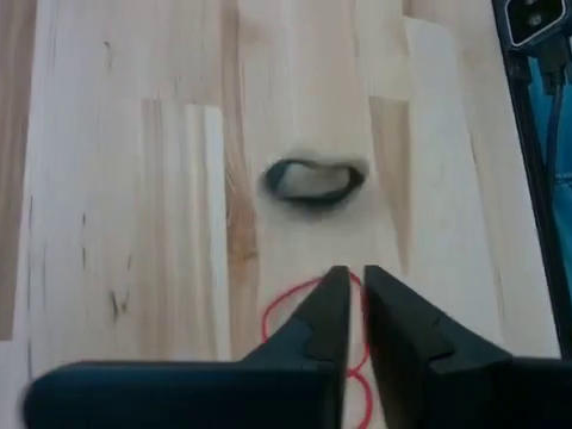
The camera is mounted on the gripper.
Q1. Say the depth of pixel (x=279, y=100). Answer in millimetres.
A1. 229 millimetres

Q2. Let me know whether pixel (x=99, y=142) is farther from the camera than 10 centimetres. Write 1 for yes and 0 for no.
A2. 1

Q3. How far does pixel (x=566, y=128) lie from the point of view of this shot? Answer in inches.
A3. 18.1 inches

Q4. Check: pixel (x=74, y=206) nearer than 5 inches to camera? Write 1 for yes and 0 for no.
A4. 0

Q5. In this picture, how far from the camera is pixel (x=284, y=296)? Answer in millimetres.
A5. 205 millimetres

